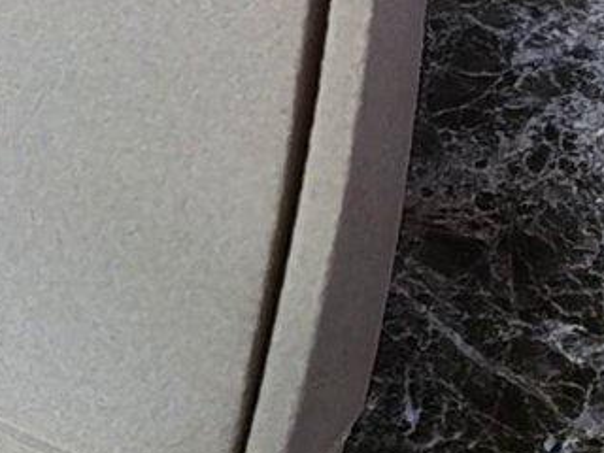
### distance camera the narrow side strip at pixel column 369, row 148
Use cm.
Its depth is about 8.1cm.

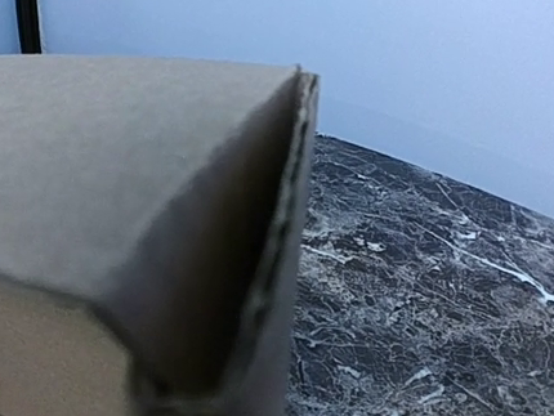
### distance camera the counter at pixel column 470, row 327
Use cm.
Its depth is about 31.1cm.

